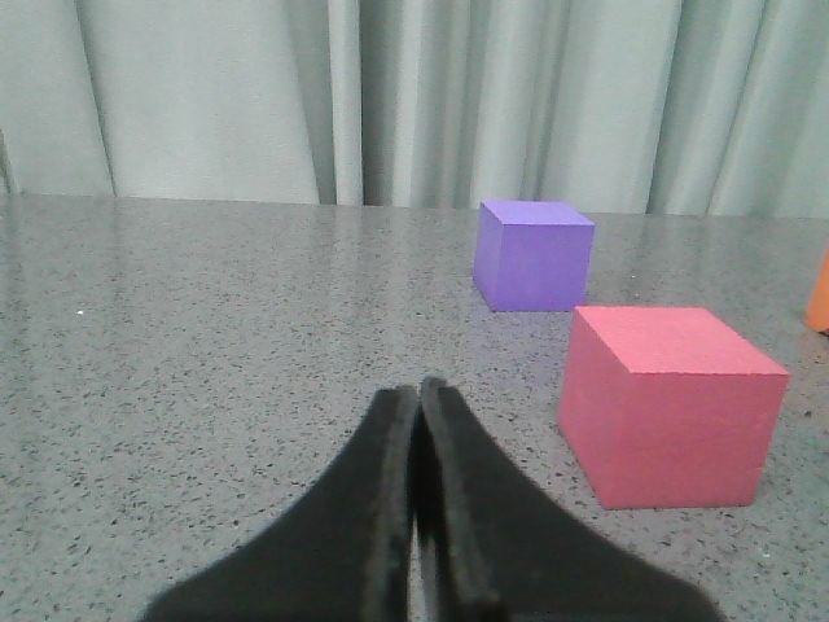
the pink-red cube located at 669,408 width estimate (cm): 9
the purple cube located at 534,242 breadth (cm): 8
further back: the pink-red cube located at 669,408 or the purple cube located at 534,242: purple cube
